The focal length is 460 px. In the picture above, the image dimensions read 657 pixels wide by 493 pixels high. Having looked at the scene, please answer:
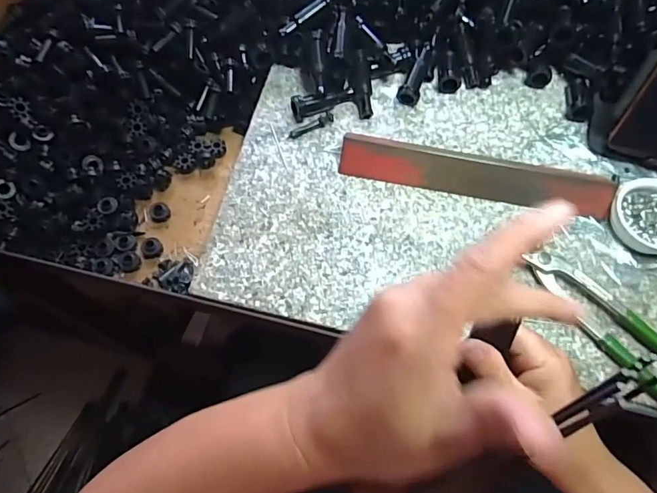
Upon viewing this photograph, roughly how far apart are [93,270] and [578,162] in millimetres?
493

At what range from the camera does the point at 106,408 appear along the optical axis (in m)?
1.12

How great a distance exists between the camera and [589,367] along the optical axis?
39.7 centimetres

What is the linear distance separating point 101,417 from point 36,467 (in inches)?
7.14

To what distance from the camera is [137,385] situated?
1.11 metres

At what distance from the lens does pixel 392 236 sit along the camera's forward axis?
0.44 m

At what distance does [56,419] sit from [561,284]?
3.898 feet

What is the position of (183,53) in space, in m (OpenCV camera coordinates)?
(-0.152, -0.203, 0.488)

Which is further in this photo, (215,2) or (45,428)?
(45,428)

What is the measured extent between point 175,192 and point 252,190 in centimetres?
9.0

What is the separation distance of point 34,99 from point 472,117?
0.44m

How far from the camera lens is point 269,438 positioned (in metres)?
0.22

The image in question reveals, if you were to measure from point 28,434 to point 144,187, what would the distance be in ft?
3.25

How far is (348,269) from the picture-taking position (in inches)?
16.65

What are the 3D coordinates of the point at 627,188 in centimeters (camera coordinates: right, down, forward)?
(29.1, -5.7, 45.2)

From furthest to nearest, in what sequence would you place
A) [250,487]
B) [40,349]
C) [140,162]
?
[40,349]
[140,162]
[250,487]

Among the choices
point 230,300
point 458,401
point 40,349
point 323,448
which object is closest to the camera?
point 458,401

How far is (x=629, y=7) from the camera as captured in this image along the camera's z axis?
50.3cm

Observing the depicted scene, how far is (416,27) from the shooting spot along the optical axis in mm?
520

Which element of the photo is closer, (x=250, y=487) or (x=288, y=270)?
(x=250, y=487)

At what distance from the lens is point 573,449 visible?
1.000 ft

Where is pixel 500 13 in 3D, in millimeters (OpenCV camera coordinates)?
(186, -252, 505)

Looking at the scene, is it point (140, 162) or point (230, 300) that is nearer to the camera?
point (230, 300)
